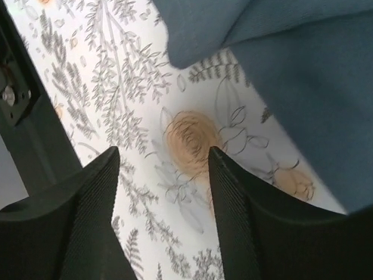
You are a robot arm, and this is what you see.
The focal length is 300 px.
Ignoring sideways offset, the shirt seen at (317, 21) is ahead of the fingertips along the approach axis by 10 millimetres.
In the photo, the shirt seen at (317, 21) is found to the right of the gripper.
